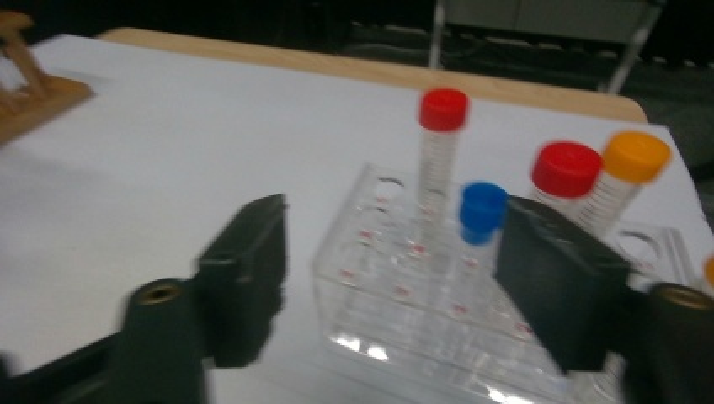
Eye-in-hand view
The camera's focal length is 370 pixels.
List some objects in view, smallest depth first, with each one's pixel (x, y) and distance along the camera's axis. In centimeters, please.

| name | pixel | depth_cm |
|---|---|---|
| test tube with red cap | [563, 172] | 11.8 |
| test tube with blue cap | [482, 211] | 12.4 |
| test tube with orange cap | [632, 160] | 13.4 |
| test tube with red cap | [443, 110] | 14.6 |
| clear plastic tube rack | [438, 318] | 18.3 |
| wooden stand | [44, 96] | 38.4 |

